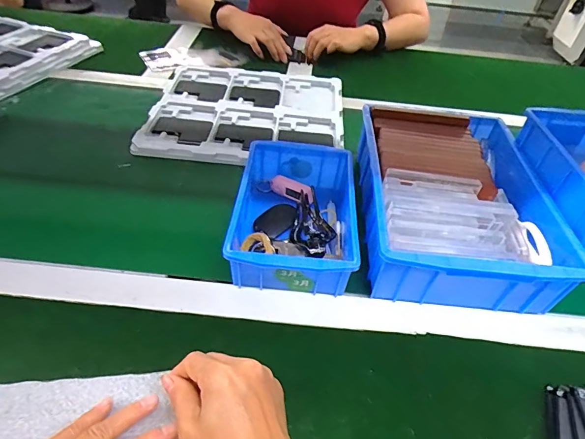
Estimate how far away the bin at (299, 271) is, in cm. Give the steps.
Edges: (292, 142), (293, 291)
Real span ~ 17.9 cm
Span in the image = sqrt((293 - 292)**2 + (291 - 142)**2) = 149 px
Focal length ~ 380 px
Depth = focal length * real span / span in the image = 380 * 17.9 / 149 = 45.7 cm
